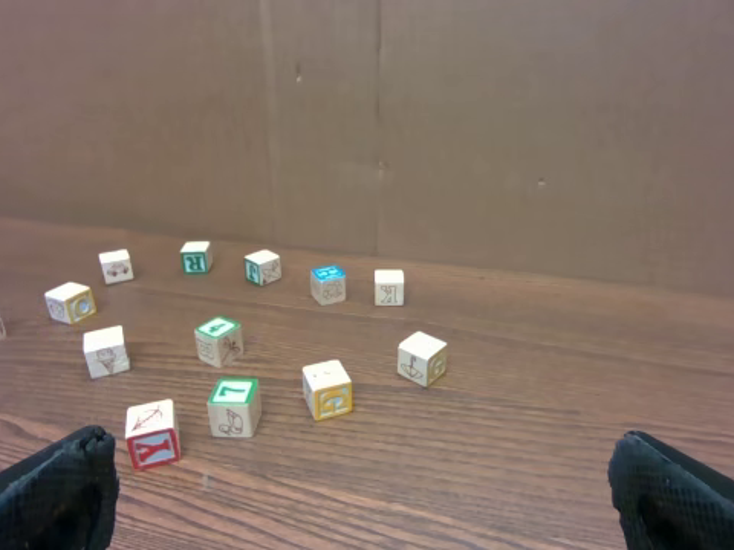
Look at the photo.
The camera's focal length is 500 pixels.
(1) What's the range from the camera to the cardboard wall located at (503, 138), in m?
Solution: approximately 0.549 meters
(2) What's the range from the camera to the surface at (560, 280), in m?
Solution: approximately 0.587 meters
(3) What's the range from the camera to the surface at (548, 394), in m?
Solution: approximately 0.398 meters
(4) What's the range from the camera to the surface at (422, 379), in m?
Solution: approximately 0.407 meters
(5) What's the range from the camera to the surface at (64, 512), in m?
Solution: approximately 0.079 meters
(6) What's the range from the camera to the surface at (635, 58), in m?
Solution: approximately 0.482 meters
